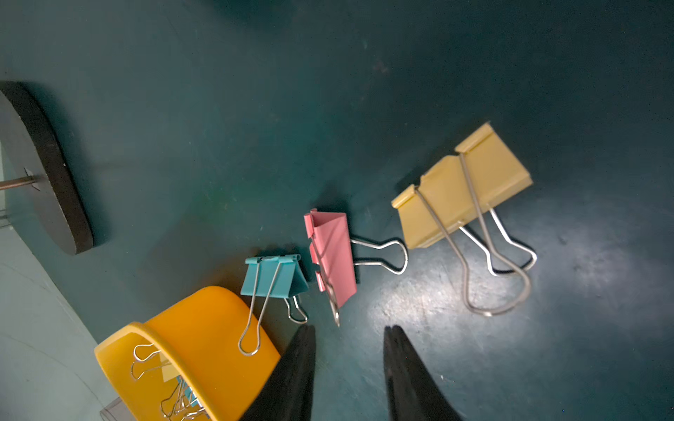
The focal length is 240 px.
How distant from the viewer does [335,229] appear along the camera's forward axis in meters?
0.132

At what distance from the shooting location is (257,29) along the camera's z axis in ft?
0.424

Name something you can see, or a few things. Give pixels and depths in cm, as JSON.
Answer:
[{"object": "pink clip", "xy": [335, 255], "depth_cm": 13.5}, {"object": "teal clip", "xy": [273, 275], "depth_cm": 16.7}, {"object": "yellow clip", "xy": [459, 186], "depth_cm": 9.4}]

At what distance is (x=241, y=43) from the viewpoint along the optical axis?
13.6 centimetres

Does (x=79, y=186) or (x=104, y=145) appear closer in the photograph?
(x=104, y=145)

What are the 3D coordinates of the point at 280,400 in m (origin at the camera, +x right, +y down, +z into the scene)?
(-0.017, 0.049, 0.064)

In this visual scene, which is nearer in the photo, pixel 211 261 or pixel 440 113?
pixel 440 113

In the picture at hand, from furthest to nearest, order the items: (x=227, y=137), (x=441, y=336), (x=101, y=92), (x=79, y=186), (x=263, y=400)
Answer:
1. (x=79, y=186)
2. (x=101, y=92)
3. (x=227, y=137)
4. (x=441, y=336)
5. (x=263, y=400)

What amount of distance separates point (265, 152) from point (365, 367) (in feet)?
0.522

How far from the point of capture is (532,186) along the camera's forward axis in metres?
0.097

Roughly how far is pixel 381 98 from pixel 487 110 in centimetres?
4.5

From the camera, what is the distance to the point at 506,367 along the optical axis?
126mm

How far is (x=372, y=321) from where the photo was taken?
15.7 cm

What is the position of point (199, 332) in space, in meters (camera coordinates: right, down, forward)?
(-0.107, 0.088, 0.175)

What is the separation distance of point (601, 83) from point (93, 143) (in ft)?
1.320

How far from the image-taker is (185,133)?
183mm

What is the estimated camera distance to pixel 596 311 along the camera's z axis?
100 mm

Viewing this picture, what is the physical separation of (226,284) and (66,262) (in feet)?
1.612
